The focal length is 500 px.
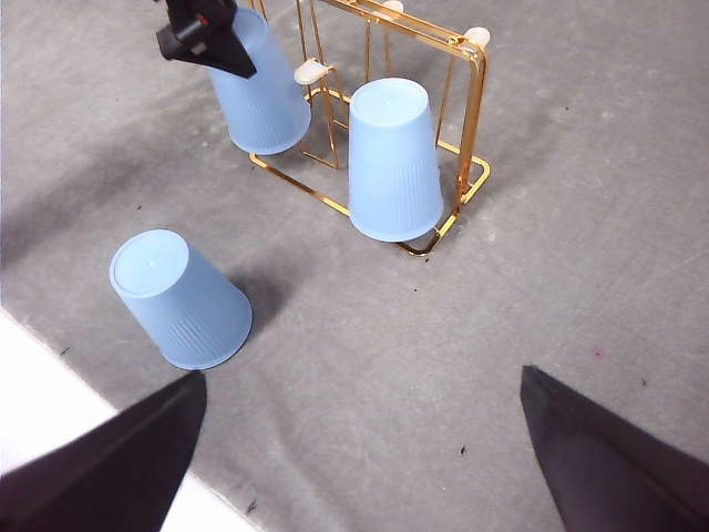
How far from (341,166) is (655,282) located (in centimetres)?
30.9

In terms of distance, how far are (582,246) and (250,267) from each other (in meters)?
0.302

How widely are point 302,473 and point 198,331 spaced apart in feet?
0.433

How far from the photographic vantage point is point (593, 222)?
45.9 centimetres

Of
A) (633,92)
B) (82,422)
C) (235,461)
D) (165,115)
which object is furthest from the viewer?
(165,115)

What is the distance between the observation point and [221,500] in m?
0.367

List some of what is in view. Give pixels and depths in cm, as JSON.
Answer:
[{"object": "white edge strip", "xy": [44, 408], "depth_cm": 41.4}]

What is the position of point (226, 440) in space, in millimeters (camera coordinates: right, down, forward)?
(-106, 137, 389)

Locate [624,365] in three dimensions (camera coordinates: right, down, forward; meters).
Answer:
(0.203, 0.078, 0.391)

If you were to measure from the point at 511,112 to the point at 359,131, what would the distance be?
257mm

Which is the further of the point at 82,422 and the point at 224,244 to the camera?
the point at 224,244

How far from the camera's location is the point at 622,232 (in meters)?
0.450

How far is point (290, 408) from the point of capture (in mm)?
397

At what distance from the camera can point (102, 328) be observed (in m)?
0.449

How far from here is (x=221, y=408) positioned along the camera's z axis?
40.2 cm

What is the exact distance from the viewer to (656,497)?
74 mm

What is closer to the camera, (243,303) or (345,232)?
(243,303)

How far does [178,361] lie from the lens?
0.414 m
